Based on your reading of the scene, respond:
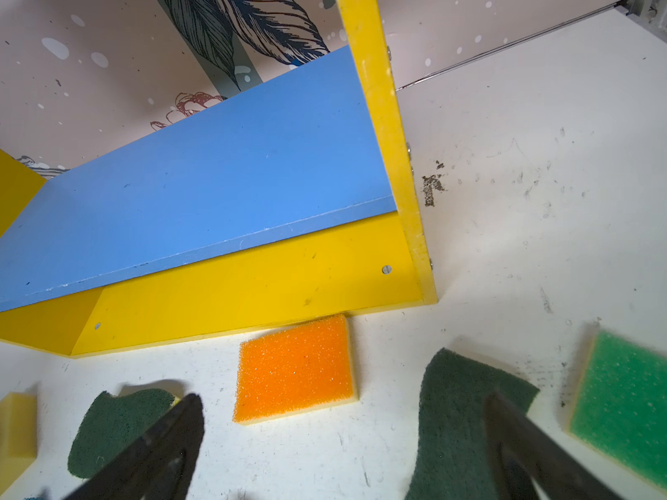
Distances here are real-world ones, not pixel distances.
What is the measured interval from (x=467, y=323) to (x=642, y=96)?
30.2 centimetres

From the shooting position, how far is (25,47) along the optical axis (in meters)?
0.469

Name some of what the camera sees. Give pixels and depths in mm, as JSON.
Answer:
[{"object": "wavy dark-green sponge", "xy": [464, 411], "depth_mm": 192}]

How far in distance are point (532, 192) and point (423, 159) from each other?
13.0cm

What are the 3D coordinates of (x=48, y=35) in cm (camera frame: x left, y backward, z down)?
(45.2, -45.6, -31.8)

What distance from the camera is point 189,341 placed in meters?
0.352

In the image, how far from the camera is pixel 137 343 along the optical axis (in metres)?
0.372

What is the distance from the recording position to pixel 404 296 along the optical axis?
26.3cm

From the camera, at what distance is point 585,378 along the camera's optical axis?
17.9 cm

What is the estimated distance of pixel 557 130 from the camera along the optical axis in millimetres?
304

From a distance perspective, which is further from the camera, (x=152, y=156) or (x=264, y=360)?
(x=152, y=156)

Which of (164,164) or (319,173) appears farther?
(164,164)

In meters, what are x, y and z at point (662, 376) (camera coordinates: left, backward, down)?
(-0.199, -0.164, 0.072)

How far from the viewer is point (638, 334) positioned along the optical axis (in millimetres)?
194

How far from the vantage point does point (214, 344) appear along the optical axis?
33.6 centimetres

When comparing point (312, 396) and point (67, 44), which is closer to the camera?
point (312, 396)

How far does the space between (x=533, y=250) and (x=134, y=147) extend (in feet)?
1.494

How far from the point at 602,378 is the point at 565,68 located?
0.360 m
